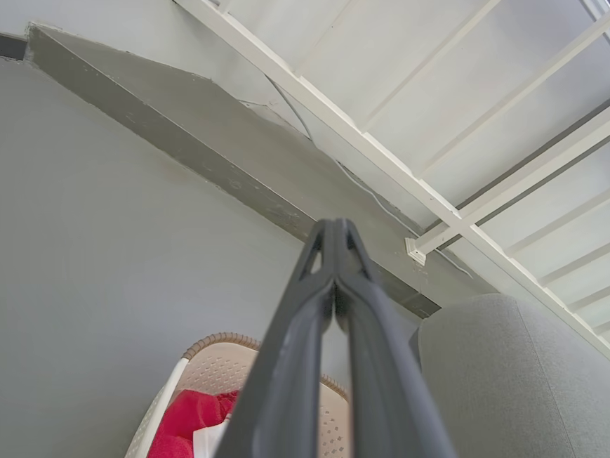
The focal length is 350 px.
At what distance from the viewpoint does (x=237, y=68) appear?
850 millimetres

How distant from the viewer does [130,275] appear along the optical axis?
53.1 centimetres

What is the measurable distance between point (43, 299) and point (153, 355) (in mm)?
156

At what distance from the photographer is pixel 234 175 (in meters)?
0.727

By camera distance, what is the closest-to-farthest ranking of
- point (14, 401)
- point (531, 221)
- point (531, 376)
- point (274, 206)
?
point (14, 401)
point (531, 376)
point (274, 206)
point (531, 221)

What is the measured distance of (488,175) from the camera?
105.3 cm

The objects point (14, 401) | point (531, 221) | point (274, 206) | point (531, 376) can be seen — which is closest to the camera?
point (14, 401)

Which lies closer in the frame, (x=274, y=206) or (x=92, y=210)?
(x=92, y=210)

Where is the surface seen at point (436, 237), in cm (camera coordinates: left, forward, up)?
(-37.1, 94.9, -2.4)

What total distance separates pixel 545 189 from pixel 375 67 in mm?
642

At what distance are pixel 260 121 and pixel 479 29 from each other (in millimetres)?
599

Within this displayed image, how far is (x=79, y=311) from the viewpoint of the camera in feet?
1.517

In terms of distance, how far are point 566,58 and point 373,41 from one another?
1.445 feet

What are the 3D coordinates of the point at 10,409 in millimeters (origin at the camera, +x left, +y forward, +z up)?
(313, 368, -193)

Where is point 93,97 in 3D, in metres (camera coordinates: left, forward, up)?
(0.405, 0.647, 0.251)

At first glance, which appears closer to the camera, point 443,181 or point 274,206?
point 274,206

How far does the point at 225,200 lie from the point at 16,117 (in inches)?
14.87

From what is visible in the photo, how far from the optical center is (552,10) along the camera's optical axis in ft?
2.421

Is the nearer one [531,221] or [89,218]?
[89,218]

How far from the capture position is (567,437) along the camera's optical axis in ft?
1.453

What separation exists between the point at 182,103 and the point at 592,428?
2.950ft

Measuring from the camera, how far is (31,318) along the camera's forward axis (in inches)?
16.69

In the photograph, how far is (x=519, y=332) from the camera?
0.571 metres
